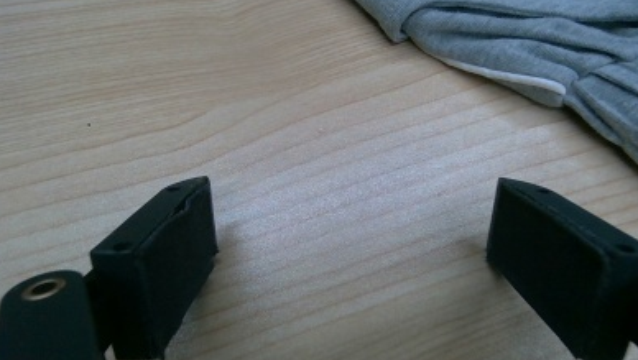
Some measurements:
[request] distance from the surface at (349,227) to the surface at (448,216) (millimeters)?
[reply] around 30 millimeters
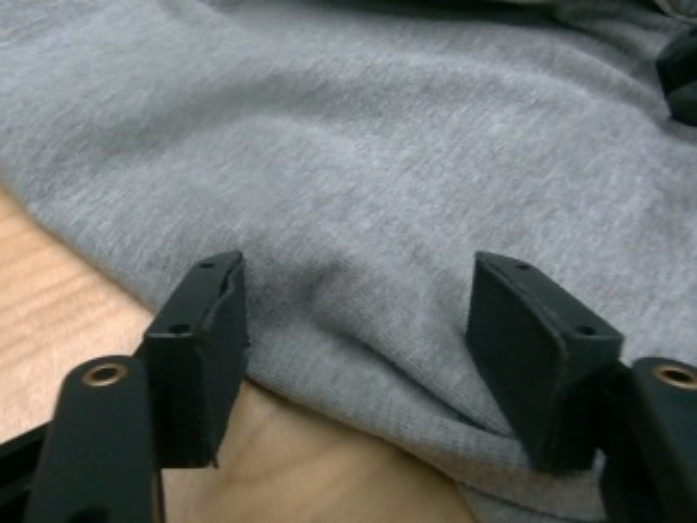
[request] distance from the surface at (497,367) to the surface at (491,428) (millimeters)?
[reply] around 12 millimeters
